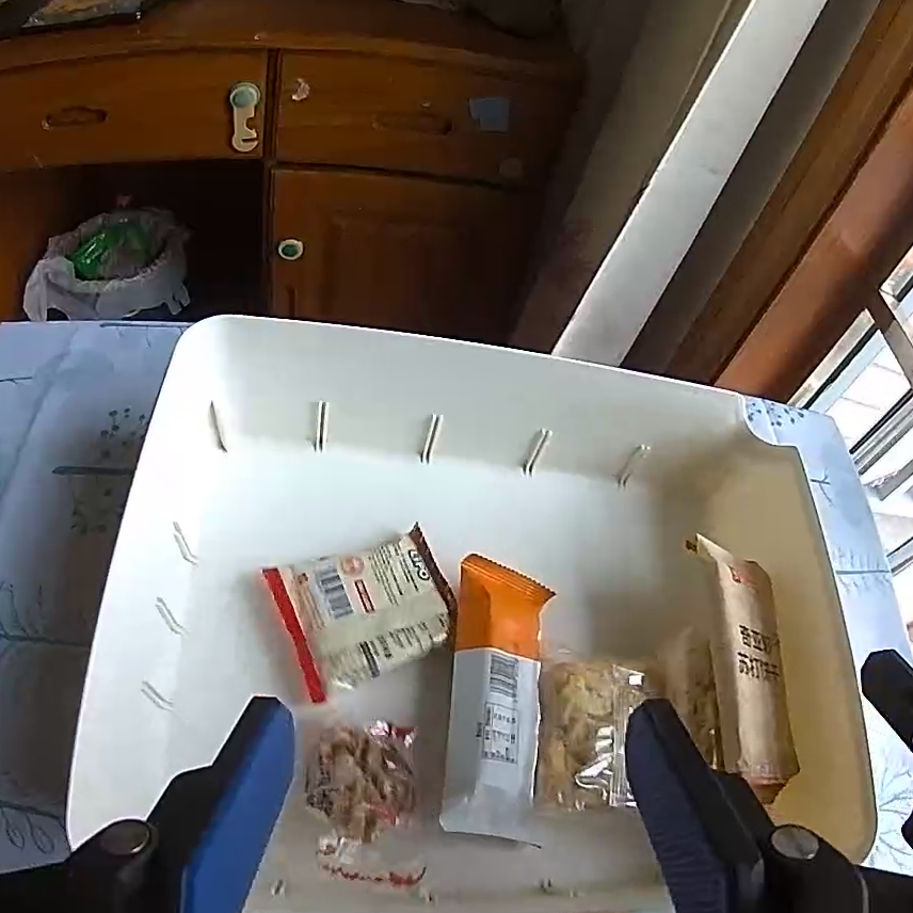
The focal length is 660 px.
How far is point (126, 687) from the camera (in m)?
0.22
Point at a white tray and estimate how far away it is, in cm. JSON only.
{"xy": [415, 378], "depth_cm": 31.2}
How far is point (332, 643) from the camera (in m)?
0.29
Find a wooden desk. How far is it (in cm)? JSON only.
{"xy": [159, 111], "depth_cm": 57.7}
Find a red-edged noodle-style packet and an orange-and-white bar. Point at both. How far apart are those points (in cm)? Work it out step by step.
Red-edged noodle-style packet: pixel (356, 612), depth ~ 30.1 cm
Orange-and-white bar: pixel (497, 698), depth ~ 27.7 cm
Difference across the image ~ 7.2 cm
Depth difference = 30.1 - 27.7 = 2.4 cm
Distance = sqrt(difference across the image**2 + depth difference**2) = sqrt(7.2**2 + 2.4**2) = 7.6 cm
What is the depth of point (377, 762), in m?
0.26
